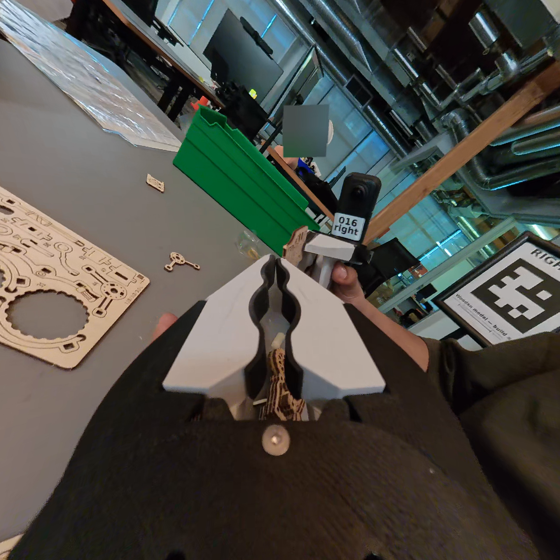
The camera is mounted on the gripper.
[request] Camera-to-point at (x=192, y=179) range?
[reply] 415 mm
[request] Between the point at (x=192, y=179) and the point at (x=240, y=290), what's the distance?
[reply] 388 mm
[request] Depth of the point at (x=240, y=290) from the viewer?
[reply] 102 mm
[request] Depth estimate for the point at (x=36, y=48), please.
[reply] 322 mm
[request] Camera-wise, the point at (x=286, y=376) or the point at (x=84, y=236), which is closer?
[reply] The point at (x=286, y=376)
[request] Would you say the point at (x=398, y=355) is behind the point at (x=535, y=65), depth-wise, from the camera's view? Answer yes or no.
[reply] No
